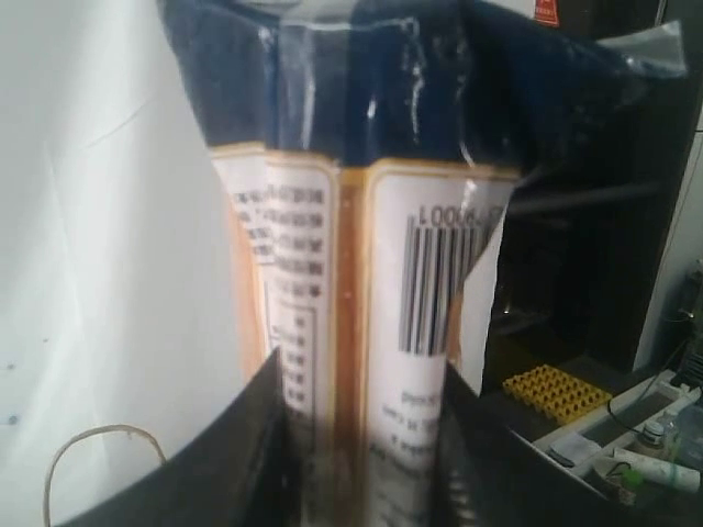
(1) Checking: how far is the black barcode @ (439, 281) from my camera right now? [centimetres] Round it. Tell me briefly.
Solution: 8 centimetres or so.
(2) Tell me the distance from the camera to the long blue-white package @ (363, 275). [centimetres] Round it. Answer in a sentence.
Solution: The depth is 8 centimetres.
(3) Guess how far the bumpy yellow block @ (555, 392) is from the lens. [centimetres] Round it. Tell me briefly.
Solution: Roughly 245 centimetres.
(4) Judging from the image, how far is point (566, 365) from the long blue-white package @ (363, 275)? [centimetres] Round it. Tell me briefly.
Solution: Straight line: 293 centimetres.
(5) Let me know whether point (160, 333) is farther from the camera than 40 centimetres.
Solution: yes
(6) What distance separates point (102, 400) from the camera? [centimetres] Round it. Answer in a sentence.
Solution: Point (102, 400) sits about 62 centimetres away.
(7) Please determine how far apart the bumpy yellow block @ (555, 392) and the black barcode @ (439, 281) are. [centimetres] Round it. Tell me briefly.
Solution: Around 263 centimetres.
